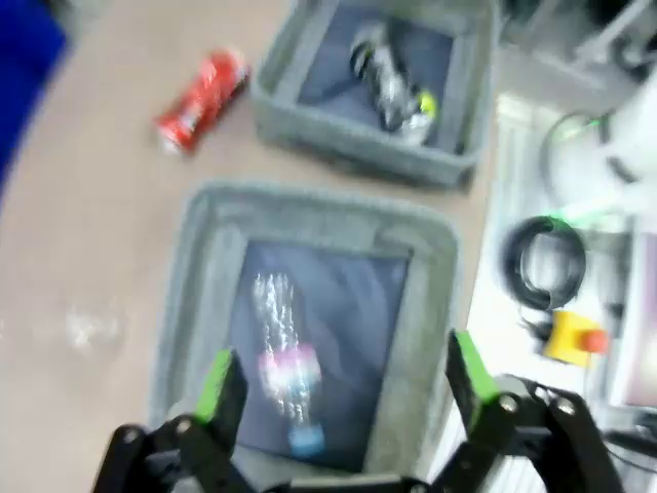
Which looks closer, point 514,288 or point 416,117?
point 416,117

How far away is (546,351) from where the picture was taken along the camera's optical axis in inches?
19.61

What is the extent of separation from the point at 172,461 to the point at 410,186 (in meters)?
0.36

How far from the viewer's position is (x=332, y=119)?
0.31 metres

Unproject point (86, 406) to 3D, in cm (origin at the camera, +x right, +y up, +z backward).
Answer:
(-26.7, -17.0, -32.6)

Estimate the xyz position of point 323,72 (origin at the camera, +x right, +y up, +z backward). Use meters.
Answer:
(-0.005, 0.214, -0.409)

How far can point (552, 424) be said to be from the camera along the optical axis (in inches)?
3.40

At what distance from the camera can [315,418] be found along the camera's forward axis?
1.115 ft

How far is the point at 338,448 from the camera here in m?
0.33

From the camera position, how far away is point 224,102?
1.211 feet

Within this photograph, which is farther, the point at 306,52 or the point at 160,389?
the point at 306,52

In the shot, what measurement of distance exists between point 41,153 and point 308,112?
1.211ft

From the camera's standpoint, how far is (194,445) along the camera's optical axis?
0.09 meters

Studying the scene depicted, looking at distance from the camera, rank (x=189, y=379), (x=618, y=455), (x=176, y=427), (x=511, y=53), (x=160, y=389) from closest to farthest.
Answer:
(x=176, y=427) < (x=160, y=389) < (x=189, y=379) < (x=618, y=455) < (x=511, y=53)

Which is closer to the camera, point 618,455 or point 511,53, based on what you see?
point 618,455

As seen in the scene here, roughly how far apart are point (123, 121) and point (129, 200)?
0.356ft

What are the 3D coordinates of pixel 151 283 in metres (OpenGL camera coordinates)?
(-0.185, -0.033, -0.360)

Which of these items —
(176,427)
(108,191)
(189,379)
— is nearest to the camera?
(176,427)

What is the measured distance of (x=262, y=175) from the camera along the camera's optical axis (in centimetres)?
38.8

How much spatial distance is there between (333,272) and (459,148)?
0.20m

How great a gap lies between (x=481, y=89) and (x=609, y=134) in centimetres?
23.0

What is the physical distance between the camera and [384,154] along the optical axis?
0.34m

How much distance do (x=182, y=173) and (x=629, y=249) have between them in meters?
0.73
